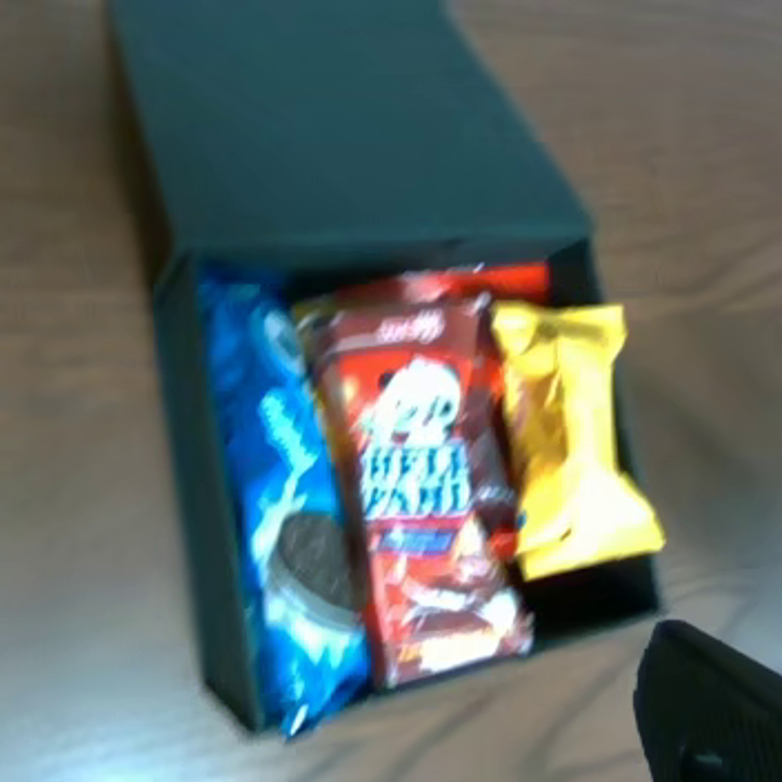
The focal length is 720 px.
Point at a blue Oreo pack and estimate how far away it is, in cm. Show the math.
Pixel: (303, 598)
Endpoints: (252, 284), (322, 716)
Size in the image = √((322 − 252)² + (716 − 284)²) = 438 px
True size ≈ 16.2 cm
Distance from the camera = focal length × true size / size in the image = 720 × 16.2 / 438 = 26.6 cm
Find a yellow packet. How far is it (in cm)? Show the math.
Pixel: (589, 525)
Endpoints: (565, 309), (592, 565)
Size in the image = √((592 − 565)² + (565 − 309)²) = 257 px
True size ≈ 11.4 cm
Distance from the camera = focal length × true size / size in the image = 720 × 11.4 / 257 = 31.9 cm
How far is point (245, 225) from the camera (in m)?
0.279
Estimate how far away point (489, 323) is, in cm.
32.2
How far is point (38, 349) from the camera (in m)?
0.322
